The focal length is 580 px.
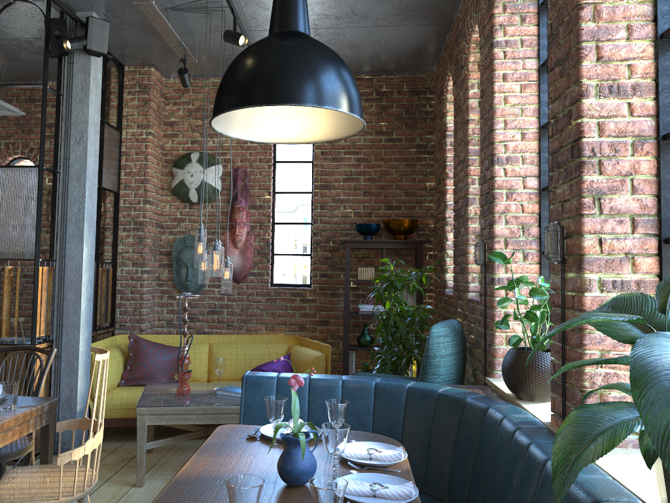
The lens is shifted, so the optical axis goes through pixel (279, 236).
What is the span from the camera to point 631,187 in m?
1.94

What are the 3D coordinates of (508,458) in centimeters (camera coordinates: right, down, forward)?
(82, 80, 207)

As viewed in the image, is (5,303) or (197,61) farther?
(197,61)

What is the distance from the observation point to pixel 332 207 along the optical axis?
220 inches

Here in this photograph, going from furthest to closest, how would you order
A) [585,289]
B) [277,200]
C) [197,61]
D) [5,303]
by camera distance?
[277,200], [197,61], [5,303], [585,289]

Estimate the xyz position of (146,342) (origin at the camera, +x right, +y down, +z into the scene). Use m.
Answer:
(-1.14, 0.91, 4.95)

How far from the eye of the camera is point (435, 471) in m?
2.64

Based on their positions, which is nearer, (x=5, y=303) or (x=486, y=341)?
(x=486, y=341)

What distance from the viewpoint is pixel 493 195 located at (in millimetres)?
3163

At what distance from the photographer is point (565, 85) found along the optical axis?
209 cm

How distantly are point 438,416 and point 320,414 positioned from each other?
0.59 m

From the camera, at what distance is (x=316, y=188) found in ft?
18.5

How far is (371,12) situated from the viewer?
14.2ft

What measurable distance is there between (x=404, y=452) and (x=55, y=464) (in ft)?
5.38

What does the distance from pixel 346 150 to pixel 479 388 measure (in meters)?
3.12

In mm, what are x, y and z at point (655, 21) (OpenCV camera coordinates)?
(1265, -727, 1948)

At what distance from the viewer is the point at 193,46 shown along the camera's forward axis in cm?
504

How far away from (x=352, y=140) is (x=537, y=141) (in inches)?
102

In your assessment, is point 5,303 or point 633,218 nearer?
point 633,218

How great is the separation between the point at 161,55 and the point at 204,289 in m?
2.24

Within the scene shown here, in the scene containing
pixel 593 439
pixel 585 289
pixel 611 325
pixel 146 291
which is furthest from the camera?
pixel 146 291

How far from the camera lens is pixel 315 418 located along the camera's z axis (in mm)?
2938

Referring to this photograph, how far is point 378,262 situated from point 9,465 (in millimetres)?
3460
